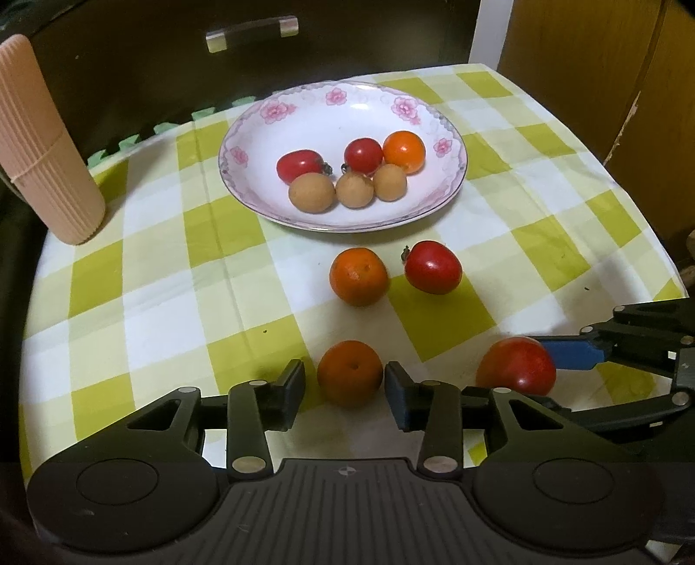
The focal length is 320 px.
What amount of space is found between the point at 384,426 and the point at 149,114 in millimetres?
362

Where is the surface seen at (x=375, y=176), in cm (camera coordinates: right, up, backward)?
(1.9, 7.9, -20.7)

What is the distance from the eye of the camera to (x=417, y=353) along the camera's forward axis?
177mm

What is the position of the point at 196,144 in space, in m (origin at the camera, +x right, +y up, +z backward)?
(-0.140, 0.141, -0.258)

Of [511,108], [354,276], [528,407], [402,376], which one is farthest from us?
[511,108]

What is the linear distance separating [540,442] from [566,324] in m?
0.162

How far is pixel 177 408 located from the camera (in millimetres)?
85

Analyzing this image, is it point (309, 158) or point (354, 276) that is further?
point (309, 158)

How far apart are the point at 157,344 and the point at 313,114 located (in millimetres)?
224

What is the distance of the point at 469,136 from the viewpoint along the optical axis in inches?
10.58

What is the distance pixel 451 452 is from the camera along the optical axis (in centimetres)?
6.4

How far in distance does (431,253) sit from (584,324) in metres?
0.128

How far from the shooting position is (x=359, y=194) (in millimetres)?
199

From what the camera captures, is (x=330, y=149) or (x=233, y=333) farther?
(x=330, y=149)

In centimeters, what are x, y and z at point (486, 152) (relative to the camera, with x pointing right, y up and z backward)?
(12.8, 13.0, -25.9)

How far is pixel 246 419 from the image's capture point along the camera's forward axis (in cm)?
8.0

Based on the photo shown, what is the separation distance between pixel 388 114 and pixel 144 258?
0.763ft

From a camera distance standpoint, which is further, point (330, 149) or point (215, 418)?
point (330, 149)

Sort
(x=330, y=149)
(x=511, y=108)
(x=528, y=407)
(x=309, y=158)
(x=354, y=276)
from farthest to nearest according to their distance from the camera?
1. (x=511, y=108)
2. (x=330, y=149)
3. (x=309, y=158)
4. (x=354, y=276)
5. (x=528, y=407)

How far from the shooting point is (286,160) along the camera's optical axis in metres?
0.207

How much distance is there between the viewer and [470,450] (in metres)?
0.150

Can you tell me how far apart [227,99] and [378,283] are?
27.3 cm

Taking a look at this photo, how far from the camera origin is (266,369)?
16.9 cm
